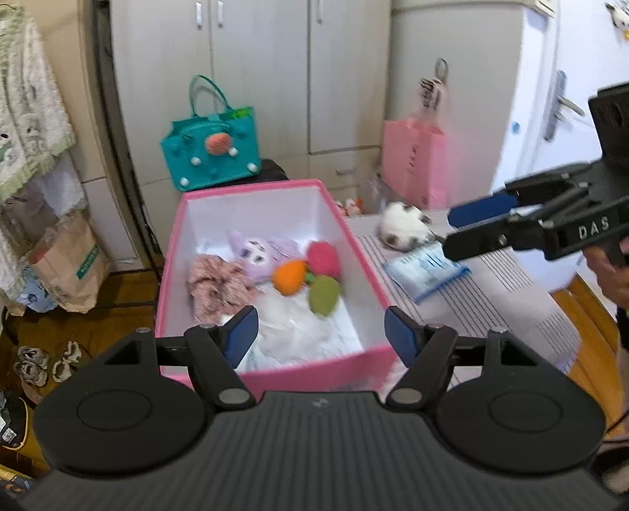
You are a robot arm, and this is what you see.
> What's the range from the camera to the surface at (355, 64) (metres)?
0.995 metres
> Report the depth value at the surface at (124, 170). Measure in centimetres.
95.4 centimetres
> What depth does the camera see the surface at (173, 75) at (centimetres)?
79.1 centimetres
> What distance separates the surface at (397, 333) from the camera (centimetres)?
12.2 centimetres
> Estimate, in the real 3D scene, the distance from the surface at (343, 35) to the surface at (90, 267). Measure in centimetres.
133.9 centimetres
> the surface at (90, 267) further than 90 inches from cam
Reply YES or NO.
NO
